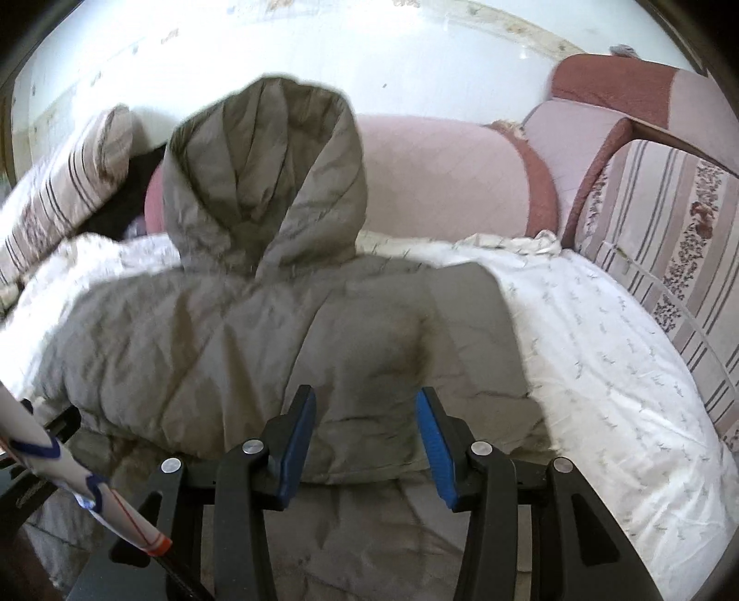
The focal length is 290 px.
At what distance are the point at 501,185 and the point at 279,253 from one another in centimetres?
39.2

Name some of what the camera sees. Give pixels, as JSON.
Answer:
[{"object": "striped cushion", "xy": [665, 258]}]

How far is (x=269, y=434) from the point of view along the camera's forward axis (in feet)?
0.272

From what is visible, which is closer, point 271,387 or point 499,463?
point 499,463

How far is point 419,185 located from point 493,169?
147 millimetres

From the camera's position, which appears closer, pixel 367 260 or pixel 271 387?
pixel 271 387

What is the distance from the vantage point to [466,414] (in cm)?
16.5

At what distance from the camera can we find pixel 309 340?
18.5 cm

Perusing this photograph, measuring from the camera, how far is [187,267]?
12.50 inches

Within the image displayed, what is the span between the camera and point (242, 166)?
30.2cm

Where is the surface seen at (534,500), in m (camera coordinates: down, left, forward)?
(0.053, -0.049, 0.061)

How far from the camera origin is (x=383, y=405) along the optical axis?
15.7 cm

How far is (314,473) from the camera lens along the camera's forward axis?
0.447 feet

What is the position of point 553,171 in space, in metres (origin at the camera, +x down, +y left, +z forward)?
(-0.327, -0.414, 0.468)

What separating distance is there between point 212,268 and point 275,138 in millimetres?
181

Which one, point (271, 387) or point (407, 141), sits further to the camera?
point (407, 141)

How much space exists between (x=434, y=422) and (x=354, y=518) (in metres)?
0.093

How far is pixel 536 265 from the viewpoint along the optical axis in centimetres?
40.4
